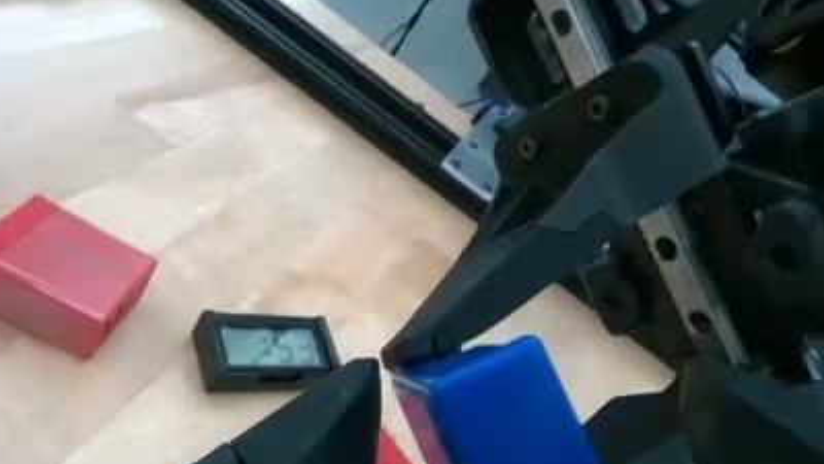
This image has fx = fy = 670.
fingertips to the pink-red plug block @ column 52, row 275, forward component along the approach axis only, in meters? approximately 0.139 m
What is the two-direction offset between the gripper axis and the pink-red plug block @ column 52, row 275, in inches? left 6.7 in, down 1.4 in
